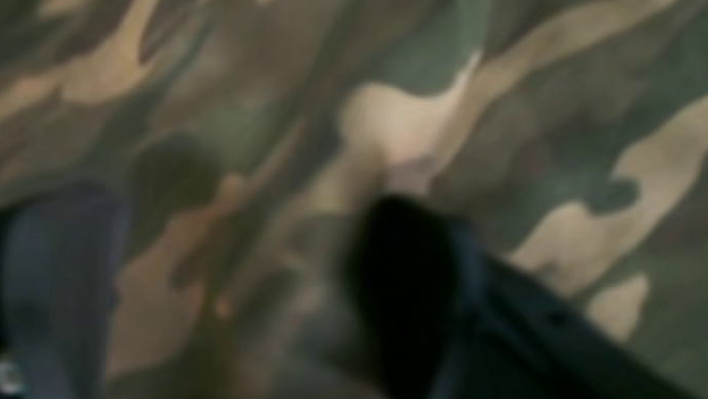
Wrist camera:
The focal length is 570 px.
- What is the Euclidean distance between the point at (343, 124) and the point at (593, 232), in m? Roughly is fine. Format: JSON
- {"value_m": 0.06}
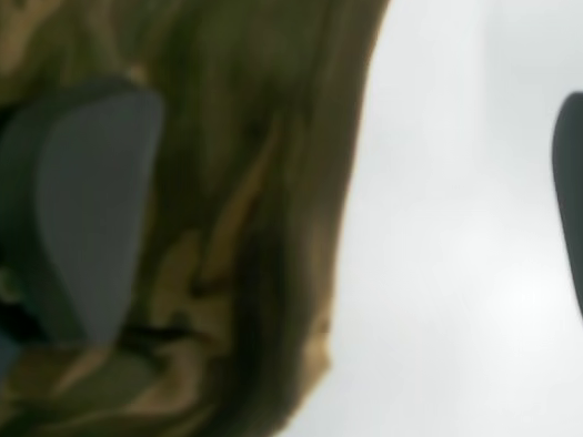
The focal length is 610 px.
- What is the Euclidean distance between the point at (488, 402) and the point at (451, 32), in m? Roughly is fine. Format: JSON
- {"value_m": 0.14}
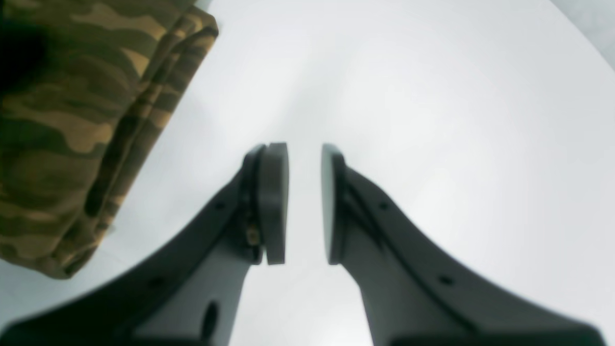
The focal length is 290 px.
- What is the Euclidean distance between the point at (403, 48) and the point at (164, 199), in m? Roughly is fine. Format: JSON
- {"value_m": 0.28}
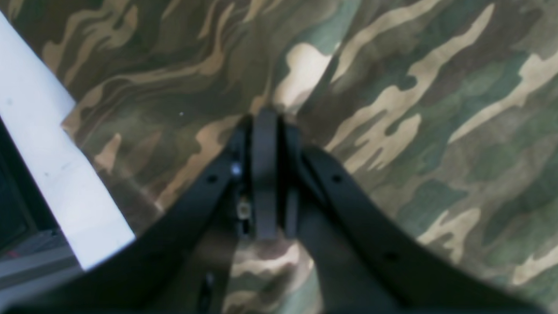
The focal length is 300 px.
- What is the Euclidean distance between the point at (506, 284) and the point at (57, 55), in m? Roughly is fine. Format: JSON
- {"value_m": 0.30}
